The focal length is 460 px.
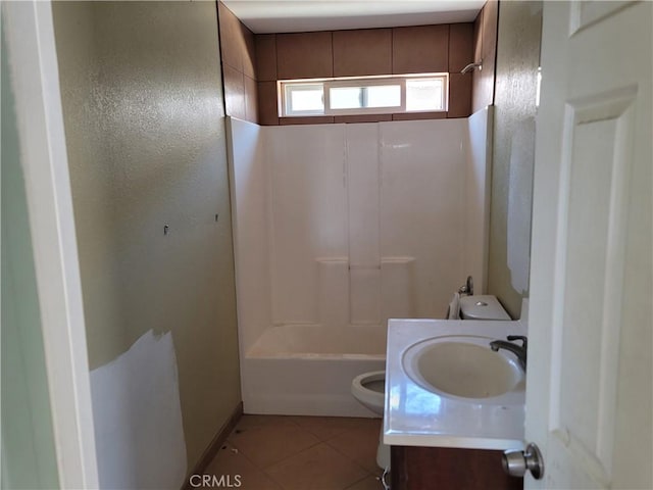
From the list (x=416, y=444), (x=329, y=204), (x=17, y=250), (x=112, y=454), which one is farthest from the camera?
(x=329, y=204)

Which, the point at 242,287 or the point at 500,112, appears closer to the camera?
the point at 500,112

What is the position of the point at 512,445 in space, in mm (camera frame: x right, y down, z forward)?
(444, 478, 1101)

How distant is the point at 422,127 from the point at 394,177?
388 mm

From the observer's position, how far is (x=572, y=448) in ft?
2.42

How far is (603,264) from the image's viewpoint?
2.12 ft

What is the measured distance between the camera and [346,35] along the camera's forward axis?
3.11m

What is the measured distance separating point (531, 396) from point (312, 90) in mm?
2797

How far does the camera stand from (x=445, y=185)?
3230 mm

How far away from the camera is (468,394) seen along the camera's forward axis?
62.9 inches

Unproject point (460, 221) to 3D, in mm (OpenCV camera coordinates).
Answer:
(944, -169, 3250)

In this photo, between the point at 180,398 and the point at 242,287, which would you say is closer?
the point at 180,398

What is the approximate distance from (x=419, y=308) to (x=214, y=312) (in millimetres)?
1573

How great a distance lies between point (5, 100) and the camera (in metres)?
0.75

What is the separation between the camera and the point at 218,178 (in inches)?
100

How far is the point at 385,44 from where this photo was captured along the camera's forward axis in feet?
10.2

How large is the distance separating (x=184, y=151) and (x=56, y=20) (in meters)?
0.85

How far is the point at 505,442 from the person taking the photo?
42.9 inches

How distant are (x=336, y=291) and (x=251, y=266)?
714 millimetres

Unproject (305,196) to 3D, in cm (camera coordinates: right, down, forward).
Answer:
(-15, -35, 334)

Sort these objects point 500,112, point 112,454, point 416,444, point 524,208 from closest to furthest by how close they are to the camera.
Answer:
point 416,444, point 112,454, point 524,208, point 500,112

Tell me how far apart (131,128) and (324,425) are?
195cm
